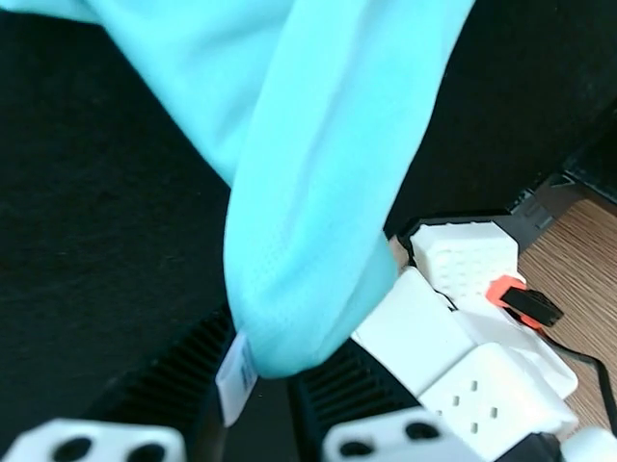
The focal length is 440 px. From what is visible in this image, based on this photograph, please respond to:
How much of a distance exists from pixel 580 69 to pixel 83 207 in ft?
0.731

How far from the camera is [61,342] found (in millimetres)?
193

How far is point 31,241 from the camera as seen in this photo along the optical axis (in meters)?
0.160

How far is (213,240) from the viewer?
18.9 centimetres

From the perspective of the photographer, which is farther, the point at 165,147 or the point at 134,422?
the point at 165,147

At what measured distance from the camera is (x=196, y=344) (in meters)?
0.099

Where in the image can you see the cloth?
[328,144]

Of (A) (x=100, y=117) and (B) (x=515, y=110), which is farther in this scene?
(B) (x=515, y=110)

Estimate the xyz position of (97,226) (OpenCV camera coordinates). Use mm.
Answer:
(-75, 1, 165)

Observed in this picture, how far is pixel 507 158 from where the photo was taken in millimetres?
226

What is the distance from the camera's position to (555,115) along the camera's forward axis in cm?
21.7

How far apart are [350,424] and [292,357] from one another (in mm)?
28

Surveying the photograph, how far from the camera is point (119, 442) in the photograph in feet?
0.230

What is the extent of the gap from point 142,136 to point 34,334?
10.2 cm

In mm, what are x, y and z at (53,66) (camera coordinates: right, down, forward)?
(-72, -46, 130)

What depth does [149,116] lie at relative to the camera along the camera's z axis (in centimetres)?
14.8

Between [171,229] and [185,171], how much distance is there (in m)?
0.027

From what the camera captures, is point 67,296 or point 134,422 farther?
point 67,296
